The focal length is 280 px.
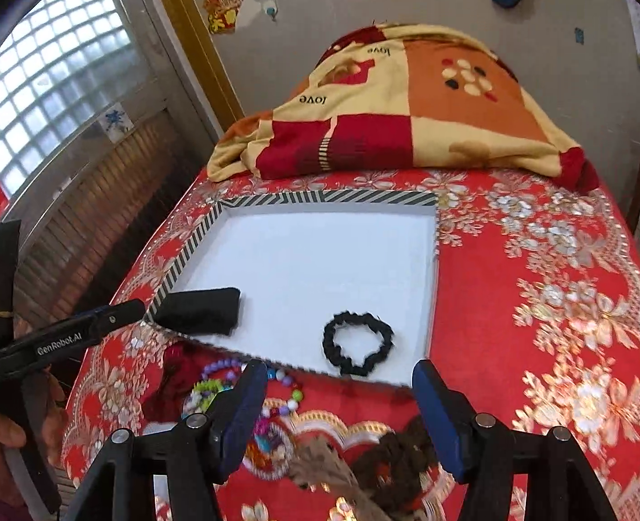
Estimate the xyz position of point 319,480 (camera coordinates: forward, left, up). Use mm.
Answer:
(161, 3, -163)

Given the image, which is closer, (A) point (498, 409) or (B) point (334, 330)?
(A) point (498, 409)

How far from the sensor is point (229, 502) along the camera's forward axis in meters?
0.172

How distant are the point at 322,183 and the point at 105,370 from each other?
0.466 metres

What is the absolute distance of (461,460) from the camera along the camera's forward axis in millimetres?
55

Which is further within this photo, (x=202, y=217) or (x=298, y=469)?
(x=202, y=217)

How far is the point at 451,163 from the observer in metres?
0.372

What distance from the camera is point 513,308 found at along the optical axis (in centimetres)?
22.4

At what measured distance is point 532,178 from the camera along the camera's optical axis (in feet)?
1.099

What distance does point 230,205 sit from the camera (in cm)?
43.0

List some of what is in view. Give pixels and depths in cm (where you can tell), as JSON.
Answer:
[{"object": "black scrunchie", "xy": [358, 344], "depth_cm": 24.5}, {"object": "brown scrunchie", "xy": [401, 462], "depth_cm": 15.5}, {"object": "black band", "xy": [200, 310]}]

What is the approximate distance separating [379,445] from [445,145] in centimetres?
39.1

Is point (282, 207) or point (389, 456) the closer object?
point (389, 456)

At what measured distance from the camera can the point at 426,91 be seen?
16.30 inches

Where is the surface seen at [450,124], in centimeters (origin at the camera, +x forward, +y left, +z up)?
(37.2, -20.2, 22.4)

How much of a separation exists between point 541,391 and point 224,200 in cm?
48.2

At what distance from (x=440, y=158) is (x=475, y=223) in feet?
0.414

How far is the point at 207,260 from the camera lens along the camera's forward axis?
39.2 centimetres
